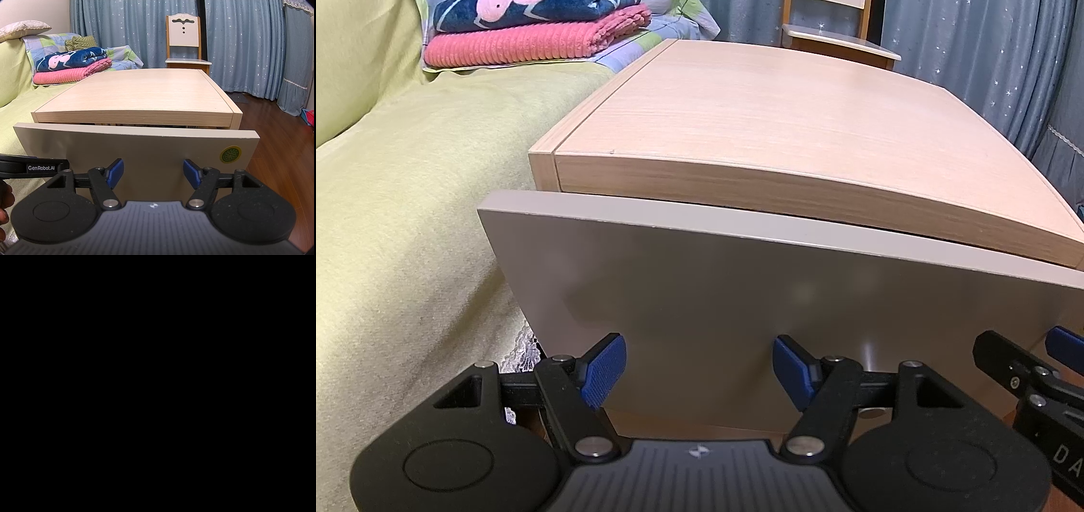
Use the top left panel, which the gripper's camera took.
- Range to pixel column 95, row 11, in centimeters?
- 132.3 cm
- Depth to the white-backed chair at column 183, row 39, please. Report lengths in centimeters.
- 136.2 cm
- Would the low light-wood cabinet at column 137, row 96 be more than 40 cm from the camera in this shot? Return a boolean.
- false
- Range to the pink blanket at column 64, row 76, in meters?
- 0.755 m
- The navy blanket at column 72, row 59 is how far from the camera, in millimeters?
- 726 mm
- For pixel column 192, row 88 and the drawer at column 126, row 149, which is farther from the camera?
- pixel column 192, row 88
